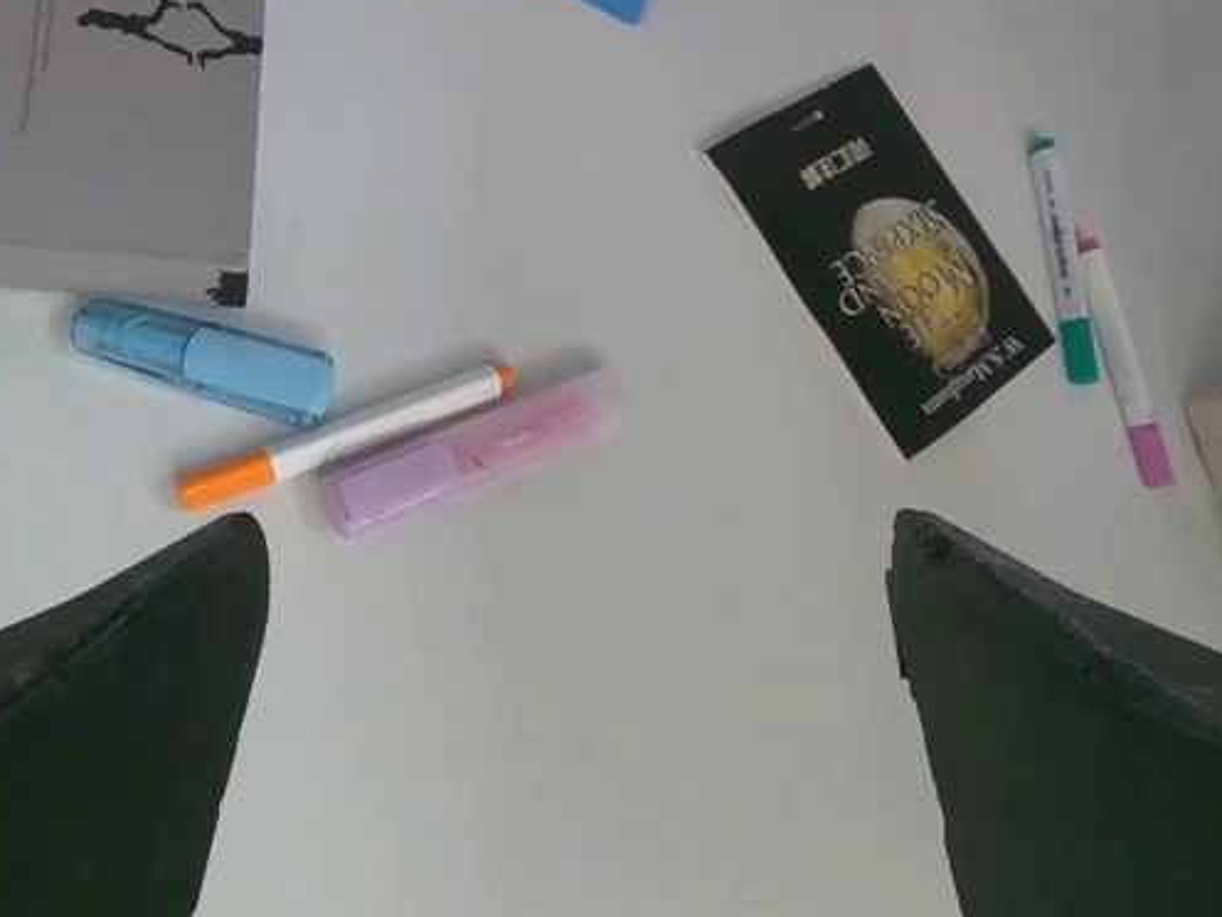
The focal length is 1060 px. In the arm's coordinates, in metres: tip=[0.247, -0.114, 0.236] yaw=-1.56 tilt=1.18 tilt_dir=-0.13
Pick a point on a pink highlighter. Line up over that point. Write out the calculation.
Pink highlighter: at (469, 452)
Going straight down, the gripper lands at: (355, 640)
Gap right in the image ≈ 0.035 m
Gap up in the image ≈ 0.066 m
Image right, in the arm's axes = (cos(yaw), sin(yaw)) = (cos(-1.56), sin(-1.56)) = (0.011, -1.000)
Image up, in the arm's axes = (-sin(yaw), cos(yaw)) = (1.000, 0.011)
Move = gap right × image right + gap up × image up = 0.035 × (0.011, -1.000) + 0.066 × (1.000, 0.011) = (0.066, -0.034) m
Goal = tip + move = (0.247, -0.114) + (0.066, -0.034) = (0.313, -0.148) m
Distance to move = √(0.066² + (-0.034)²) = 0.074 m
Already lined up (within 0.02 m)? 0.074 ≥ 0.02, so no
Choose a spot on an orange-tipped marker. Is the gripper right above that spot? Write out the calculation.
Orange-tipped marker: at (338, 432)
Going straight down, the gripper lands at: (355, 640)
Gap right in the image ≈ -0.010 m
Gap up in the image ≈ 0.069 m
Image right, in the arm's axes = (cos(yaw), sin(yaw)) = (cos(-1.56), sin(-1.56)) = (0.011, -1.000)
Image up, in the arm's axes = (-sin(yaw), cos(yaw)) = (1.000, 0.011)
Move = gap right × image right + gap up × image up = -0.010 × (0.011, -1.000) + 0.069 × (1.000, 0.011) = (0.069, 0.011) m
Goal = tip + move = (0.247, -0.114) + (0.069, 0.011) = (0.316, -0.103) m
Distance to move = √(0.069² + 0.011²) = 0.070 m
Lined up (within 0.02 m)? 0.070 ≥ 0.02, so no
